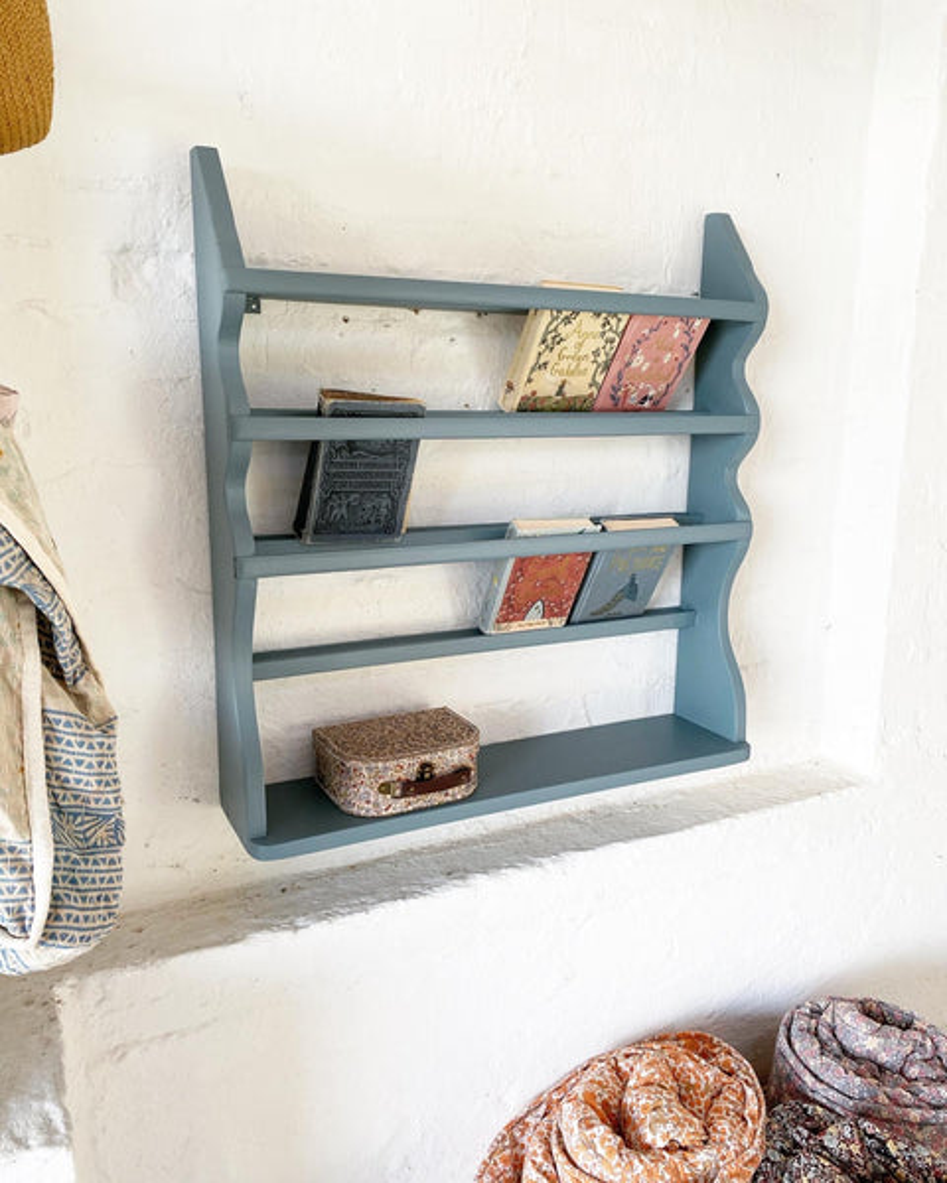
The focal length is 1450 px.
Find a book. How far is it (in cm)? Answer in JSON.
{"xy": [358, 474], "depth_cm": 178.9}
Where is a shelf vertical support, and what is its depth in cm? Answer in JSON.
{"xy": [227, 497], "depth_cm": 172.3}
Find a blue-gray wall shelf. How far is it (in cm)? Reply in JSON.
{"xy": [435, 545], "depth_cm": 184.3}
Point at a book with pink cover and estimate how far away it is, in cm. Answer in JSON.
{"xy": [650, 361], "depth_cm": 195.8}
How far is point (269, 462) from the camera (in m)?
1.856
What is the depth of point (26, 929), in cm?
150.0
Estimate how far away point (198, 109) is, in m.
1.743
